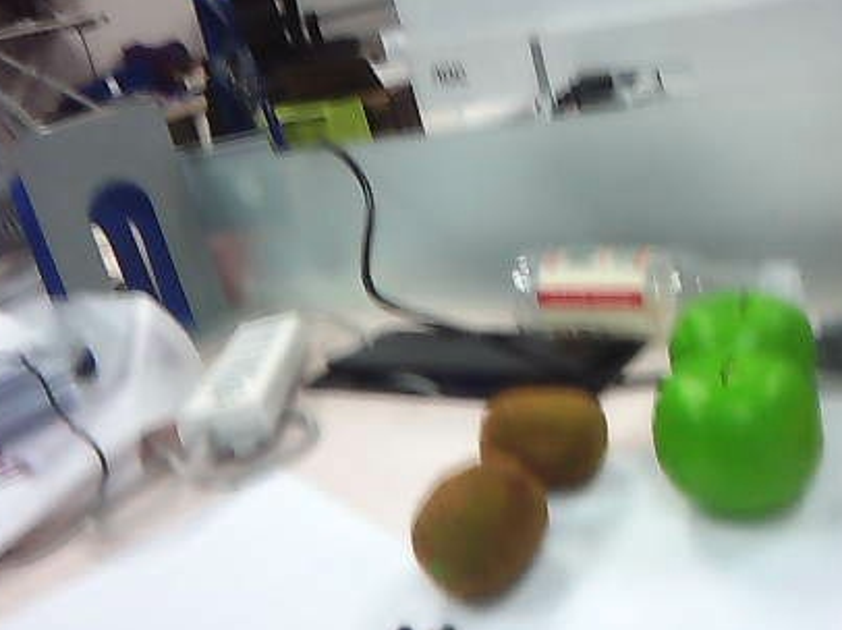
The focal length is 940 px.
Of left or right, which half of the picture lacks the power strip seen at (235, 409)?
right
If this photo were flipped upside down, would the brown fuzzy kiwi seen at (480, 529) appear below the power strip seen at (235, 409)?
no
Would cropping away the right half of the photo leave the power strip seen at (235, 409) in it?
yes
